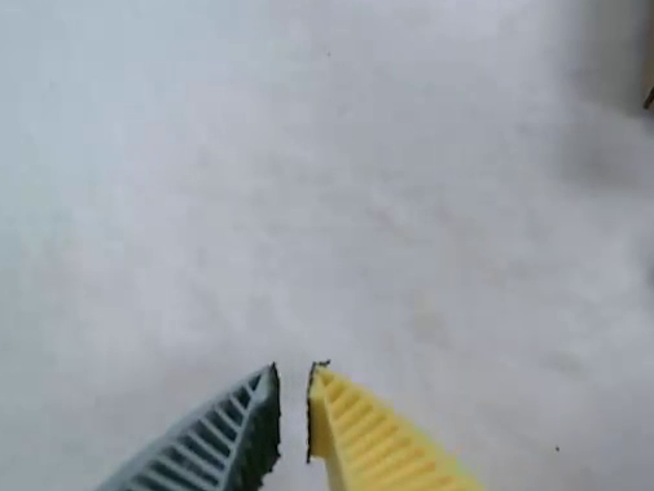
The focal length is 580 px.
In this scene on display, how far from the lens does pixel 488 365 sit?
168mm

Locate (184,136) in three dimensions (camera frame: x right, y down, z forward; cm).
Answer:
(-5.4, -4.1, 22.2)

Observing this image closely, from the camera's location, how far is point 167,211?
0.208 metres

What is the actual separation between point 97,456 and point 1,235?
0.311 feet

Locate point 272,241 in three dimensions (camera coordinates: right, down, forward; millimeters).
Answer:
(-18, -1, 196)

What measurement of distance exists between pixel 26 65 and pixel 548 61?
0.696 feet

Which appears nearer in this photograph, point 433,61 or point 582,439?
point 582,439

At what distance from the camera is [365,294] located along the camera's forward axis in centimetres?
18.3

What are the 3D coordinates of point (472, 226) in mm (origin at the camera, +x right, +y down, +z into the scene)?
(46, -6, 188)

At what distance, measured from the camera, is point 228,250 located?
0.647 feet

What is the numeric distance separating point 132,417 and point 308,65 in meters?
0.142

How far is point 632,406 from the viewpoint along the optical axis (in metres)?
0.159

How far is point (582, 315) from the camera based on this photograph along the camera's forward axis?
170 mm

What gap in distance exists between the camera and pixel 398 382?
16.9 cm

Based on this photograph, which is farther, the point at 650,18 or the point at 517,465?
the point at 650,18

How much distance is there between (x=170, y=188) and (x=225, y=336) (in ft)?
0.205

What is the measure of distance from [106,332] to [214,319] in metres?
0.036

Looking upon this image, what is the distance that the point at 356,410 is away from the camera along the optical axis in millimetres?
113

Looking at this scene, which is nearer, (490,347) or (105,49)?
(490,347)

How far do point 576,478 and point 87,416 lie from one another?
14.1 centimetres

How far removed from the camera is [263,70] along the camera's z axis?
23.1 centimetres
